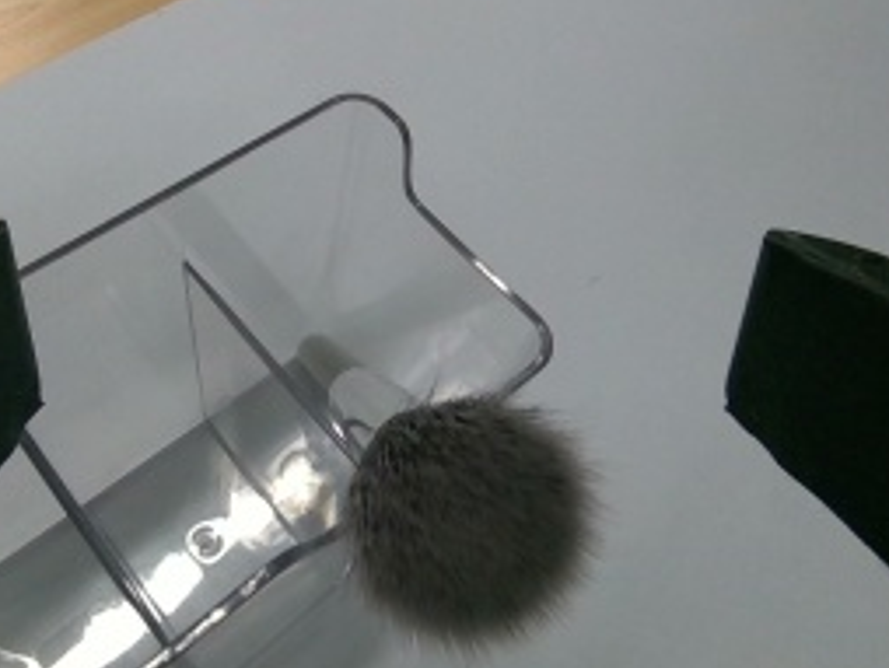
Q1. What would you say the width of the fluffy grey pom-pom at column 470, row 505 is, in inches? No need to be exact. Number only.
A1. 1

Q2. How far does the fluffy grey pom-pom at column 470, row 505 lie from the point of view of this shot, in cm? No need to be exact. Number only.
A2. 8

